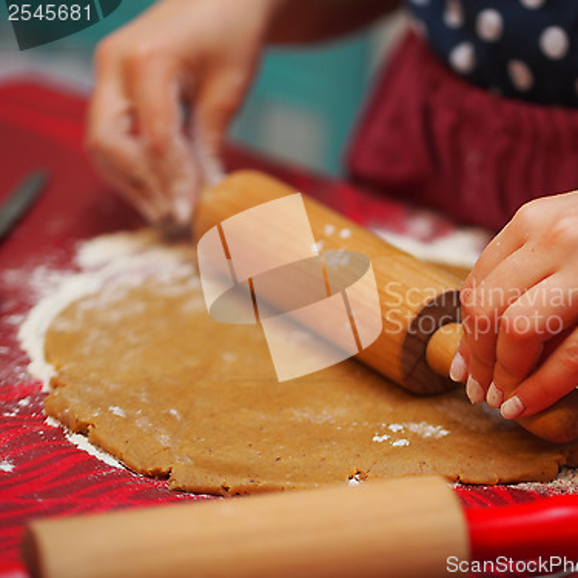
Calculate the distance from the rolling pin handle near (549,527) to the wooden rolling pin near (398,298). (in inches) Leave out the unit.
8.6
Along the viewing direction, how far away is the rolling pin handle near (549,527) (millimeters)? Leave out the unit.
555
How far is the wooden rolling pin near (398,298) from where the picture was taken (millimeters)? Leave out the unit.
733
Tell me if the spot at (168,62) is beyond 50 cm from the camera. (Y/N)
Y.
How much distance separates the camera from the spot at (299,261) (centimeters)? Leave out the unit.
78.2
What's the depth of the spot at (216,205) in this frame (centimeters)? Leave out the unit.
85.5
